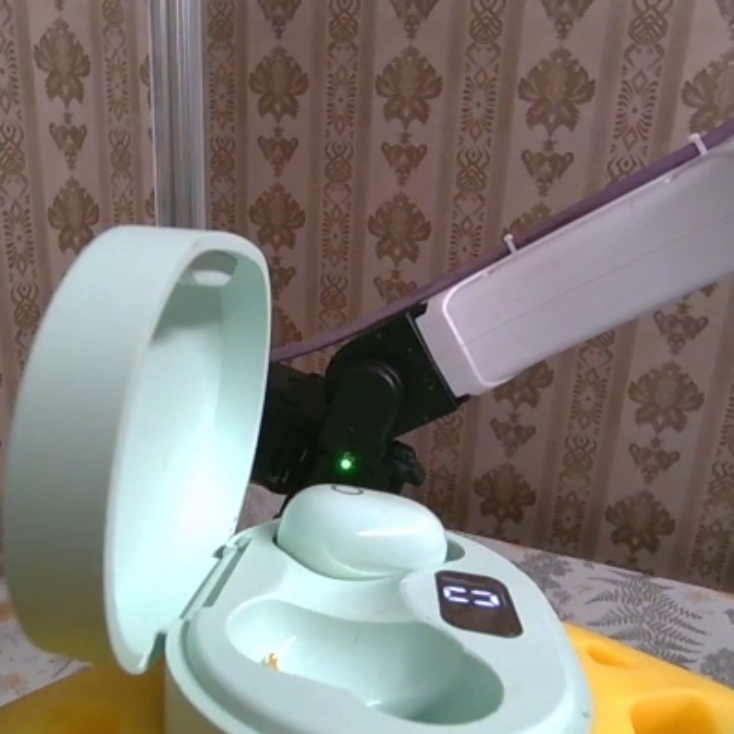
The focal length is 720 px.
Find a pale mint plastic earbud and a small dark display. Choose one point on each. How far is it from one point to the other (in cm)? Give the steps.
Pale mint plastic earbud: at (354, 523), depth ≈ 8.3 cm
Small dark display: at (479, 602), depth ≈ 7.6 cm
Gap across the image ≈ 1.5 cm
Depth gap = 8.3 − 7.6 = 0.7 cm
Distance = √(gap across the image² + depth gap²) = √(1.5² + 0.7²) = 1.7 cm
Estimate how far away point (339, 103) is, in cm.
72.2
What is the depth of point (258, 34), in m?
0.731
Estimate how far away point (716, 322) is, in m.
0.650
